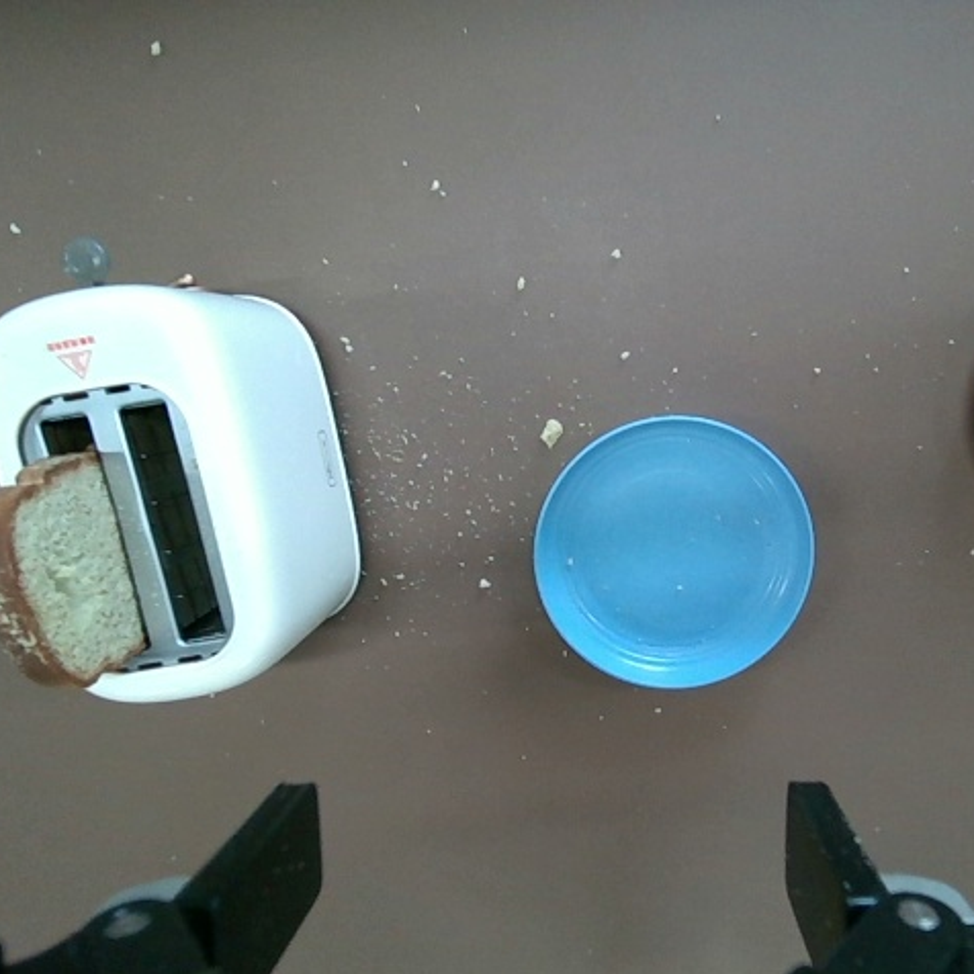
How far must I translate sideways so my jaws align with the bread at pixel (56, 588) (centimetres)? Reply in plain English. The left-right offset of the bread at pixel (56, 588) with respect to the end effector is 24.7 centimetres to the left.
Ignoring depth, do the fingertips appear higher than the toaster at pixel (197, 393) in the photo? No.
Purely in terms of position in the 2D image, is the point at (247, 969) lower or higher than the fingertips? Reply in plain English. The point at (247, 969) is lower in the 2D image.
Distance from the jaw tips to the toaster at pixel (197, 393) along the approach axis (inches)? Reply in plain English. The fingertips would draw even with the toaster at pixel (197, 393) after a forward move of 9.7 inches.
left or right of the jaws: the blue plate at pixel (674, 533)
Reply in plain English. For alignment with the blue plate at pixel (674, 533), the direction of travel is right.
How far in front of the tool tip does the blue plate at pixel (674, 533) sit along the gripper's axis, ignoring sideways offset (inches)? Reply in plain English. Along the tool axis, the blue plate at pixel (674, 533) sits beyond the tool tip by 16.2 inches.
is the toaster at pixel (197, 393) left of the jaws Yes.
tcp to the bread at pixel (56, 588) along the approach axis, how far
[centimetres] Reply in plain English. For the fingertips to be even with the bread at pixel (56, 588), the arm must advance 20.3 centimetres.
